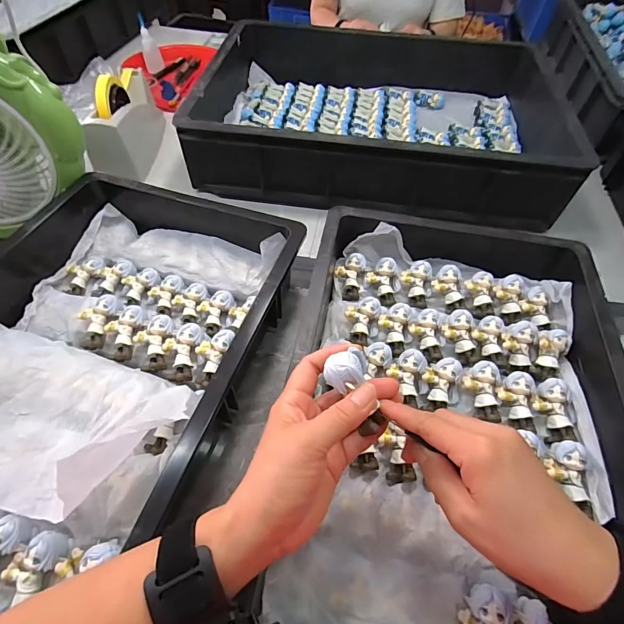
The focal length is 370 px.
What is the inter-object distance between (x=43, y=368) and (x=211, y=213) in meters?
0.269

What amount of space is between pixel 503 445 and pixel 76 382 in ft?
1.173

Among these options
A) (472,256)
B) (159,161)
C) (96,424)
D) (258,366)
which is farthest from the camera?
(159,161)

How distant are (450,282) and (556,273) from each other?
0.127 m

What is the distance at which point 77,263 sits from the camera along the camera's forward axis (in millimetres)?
478

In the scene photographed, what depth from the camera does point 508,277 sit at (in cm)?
46.3

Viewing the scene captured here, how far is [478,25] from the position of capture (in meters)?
1.860

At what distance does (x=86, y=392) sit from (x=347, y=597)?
0.928 feet

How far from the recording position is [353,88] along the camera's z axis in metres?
0.760

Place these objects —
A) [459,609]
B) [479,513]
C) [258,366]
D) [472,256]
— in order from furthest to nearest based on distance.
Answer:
[472,256] → [258,366] → [459,609] → [479,513]

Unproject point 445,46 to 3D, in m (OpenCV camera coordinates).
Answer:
(0.260, -0.515, 0.725)

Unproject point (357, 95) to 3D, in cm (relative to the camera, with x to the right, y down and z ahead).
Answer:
(9.1, -43.5, 75.0)

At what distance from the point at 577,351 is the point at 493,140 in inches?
17.47

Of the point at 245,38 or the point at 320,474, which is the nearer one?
the point at 320,474

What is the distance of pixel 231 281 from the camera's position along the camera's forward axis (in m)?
0.460

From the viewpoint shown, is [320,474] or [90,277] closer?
[320,474]

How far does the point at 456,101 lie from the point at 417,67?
10.5 cm

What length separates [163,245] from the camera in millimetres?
492

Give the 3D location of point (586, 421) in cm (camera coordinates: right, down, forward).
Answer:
(26.3, 10.5, 35.8)

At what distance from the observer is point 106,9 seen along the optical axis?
2.697 feet

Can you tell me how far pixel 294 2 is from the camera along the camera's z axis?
1.813m

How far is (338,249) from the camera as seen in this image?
47.6cm
